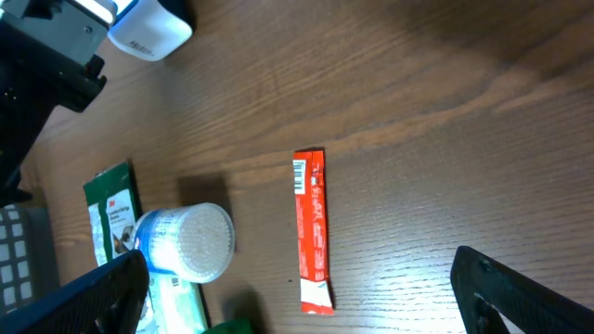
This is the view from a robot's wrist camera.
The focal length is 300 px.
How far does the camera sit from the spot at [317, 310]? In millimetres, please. 289 mm, roughly.
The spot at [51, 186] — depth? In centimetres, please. Approximately 57.0 cm.
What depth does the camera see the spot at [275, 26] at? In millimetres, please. Close to 307 mm.
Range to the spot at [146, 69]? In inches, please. Estimated at 16.3 in.
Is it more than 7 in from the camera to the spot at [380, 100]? Yep.
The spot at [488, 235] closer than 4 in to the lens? Nope.
